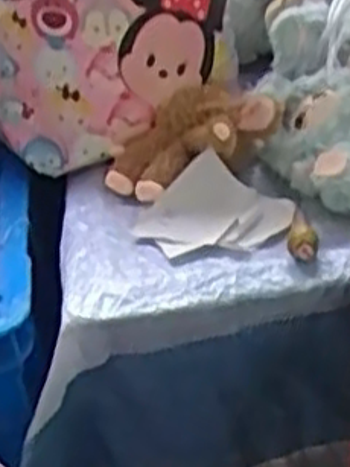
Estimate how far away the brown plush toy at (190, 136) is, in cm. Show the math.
Endpoints: (124, 196), (249, 92)
Actual size ≈ 12.3 cm
Size in the image = √((249 - 124)² + (196 - 92)²) = 163 px
Focal length ≈ 940 px
Depth = focal length · actual size / size in the image = 940 · 12.3 / 163 = 70.9 cm
